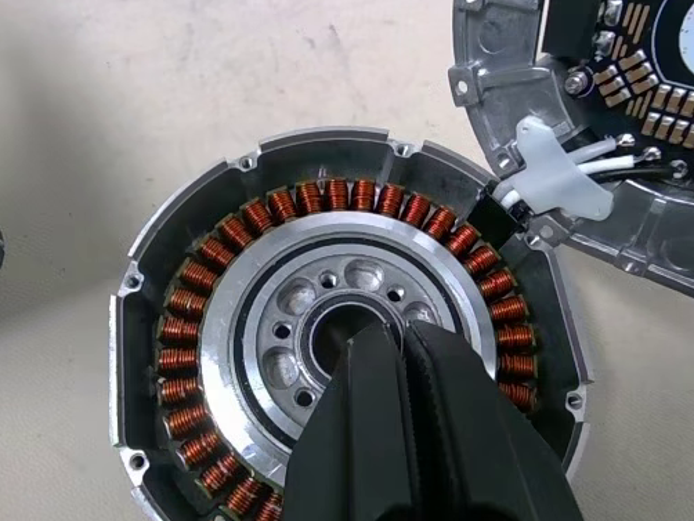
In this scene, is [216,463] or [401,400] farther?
[216,463]

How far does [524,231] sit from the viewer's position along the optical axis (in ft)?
0.379

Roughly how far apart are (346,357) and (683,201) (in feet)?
0.210

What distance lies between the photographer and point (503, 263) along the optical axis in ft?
0.393

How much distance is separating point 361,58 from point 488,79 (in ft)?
0.214

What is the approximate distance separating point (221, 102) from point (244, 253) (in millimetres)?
59

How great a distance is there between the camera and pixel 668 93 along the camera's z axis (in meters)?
0.091

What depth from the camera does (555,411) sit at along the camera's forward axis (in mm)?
104

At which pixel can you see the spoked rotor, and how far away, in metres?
(325, 350), 0.107 metres

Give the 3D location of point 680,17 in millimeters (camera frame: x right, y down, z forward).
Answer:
(51, -37, 85)

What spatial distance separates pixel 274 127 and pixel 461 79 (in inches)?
2.37

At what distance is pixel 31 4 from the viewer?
159 mm

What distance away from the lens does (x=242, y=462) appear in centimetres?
10.0

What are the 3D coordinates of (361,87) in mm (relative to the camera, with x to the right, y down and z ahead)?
(4, -49, 157)

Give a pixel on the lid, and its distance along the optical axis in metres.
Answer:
[650,101], 0.093 metres

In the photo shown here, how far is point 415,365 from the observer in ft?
0.268

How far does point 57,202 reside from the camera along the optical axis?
13.8 centimetres

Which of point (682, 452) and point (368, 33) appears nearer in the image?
point (682, 452)

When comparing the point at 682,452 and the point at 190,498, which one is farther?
the point at 682,452
